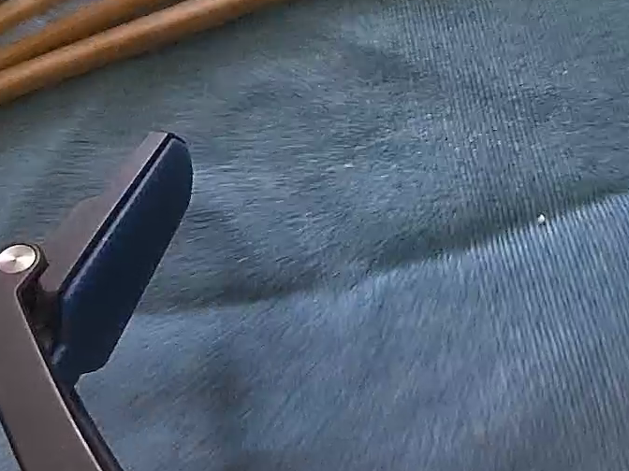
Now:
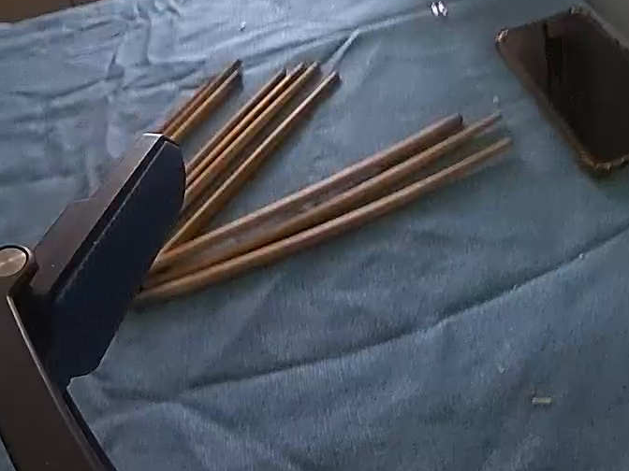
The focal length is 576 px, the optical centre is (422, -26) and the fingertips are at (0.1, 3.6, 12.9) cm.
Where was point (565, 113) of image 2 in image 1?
out of view
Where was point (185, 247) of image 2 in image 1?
out of view
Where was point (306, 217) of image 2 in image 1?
out of view
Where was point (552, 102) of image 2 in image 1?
out of view
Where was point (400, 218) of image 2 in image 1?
[329, 6]
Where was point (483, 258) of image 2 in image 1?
[483, 136]
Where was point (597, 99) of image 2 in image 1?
out of view
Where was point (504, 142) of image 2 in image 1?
out of view
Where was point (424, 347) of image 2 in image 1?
[328, 336]
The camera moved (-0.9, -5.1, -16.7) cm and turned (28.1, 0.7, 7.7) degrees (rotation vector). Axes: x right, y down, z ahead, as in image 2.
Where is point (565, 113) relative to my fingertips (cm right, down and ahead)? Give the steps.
Match in image 1: out of view, so can't triangulate
Depth ≈ 35.2 cm
Right of the camera ≈ 9.2 cm
Down from the camera ≈ 8.9 cm
From the fingertips = (right, down, depth) - fingertips = (9.2, 8.9, 35.2) - (0.1, 3.6, 12.9) = (9.1, 5.3, 22.3) cm
Would the fingertips close on that exact spot? no
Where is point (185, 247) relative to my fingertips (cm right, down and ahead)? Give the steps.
Match in image 1: out of view, so can't triangulate
Depth ≈ 28.3 cm
Right of the camera ≈ -13.5 cm
Down from the camera ≈ 15.6 cm
From the fingertips = (right, down, depth) - fingertips = (-13.5, 15.6, 28.3) - (0.1, 3.6, 12.9) = (-13.6, 12.0, 15.4) cm
Would the fingertips close on that exact spot? no
